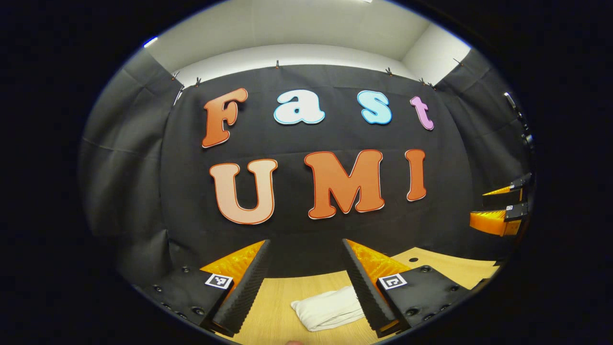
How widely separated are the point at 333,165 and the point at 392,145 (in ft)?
1.146

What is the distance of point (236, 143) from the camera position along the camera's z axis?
63.1 centimetres

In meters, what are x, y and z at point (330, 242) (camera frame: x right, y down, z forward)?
(0.117, 0.351, 0.650)

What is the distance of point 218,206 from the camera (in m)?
0.601

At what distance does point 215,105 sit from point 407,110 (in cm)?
110.8

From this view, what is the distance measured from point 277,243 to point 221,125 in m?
0.692

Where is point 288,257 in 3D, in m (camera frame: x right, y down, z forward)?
(-0.081, 0.432, 0.631)

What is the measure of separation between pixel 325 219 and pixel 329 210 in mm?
51

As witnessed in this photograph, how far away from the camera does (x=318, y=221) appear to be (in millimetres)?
640

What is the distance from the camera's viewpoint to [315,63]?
2.369 feet

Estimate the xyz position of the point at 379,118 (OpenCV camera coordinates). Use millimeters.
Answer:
(384, -345, 678)

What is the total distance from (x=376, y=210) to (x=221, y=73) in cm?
130.0

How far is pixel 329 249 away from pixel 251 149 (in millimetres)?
640

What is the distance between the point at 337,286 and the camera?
522 millimetres

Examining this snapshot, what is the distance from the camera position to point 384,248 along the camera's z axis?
0.672 metres

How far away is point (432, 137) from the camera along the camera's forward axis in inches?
28.28

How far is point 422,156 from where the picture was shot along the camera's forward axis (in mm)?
691

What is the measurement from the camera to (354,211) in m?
0.652
